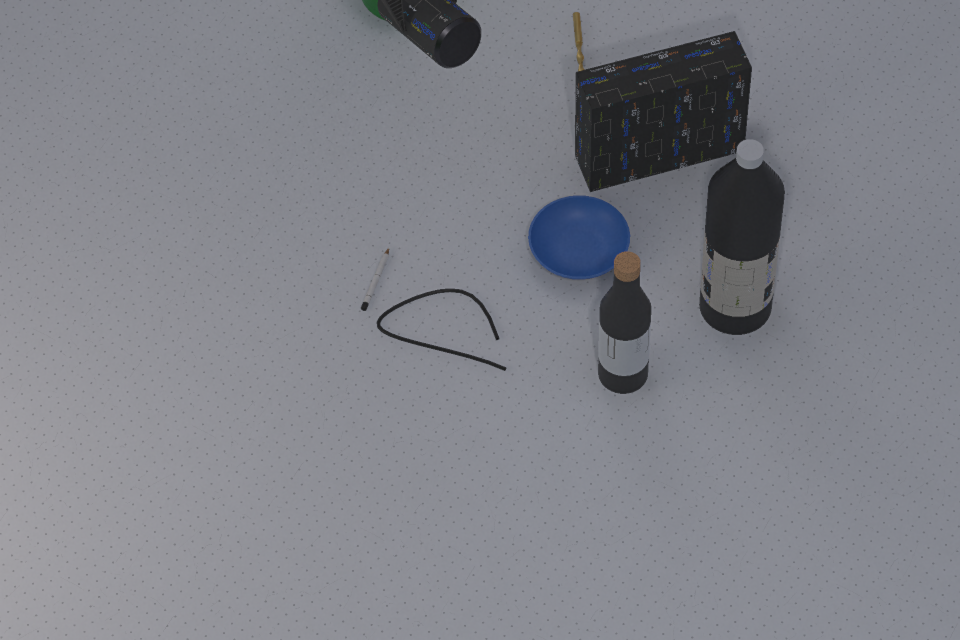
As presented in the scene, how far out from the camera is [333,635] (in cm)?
325.3

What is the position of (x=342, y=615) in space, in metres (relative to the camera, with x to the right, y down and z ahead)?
(-0.156, 0.335, 3.267)

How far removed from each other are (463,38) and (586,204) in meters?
0.37

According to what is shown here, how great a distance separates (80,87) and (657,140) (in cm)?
75.2

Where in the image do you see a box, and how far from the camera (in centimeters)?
(661, 110), 349.4 centimeters

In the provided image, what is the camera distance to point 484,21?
3745 mm

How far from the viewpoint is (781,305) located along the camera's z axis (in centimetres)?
349.0

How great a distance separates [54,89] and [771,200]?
0.99 meters

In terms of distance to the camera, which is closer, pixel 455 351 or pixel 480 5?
pixel 455 351

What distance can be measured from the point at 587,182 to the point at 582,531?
0.49 m

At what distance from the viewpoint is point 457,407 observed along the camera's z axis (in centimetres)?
341.8

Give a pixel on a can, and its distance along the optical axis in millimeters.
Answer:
[439, 30], 3246 millimeters

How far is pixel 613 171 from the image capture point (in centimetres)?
356.7

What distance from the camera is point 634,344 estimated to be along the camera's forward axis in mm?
3338

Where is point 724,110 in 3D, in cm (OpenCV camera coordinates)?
(30.0, -25.7, 353.4)

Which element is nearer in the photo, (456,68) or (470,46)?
(470,46)

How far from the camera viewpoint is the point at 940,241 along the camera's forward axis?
353.7 cm

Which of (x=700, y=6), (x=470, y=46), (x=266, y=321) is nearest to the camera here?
(x=470, y=46)

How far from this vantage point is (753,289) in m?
3.39
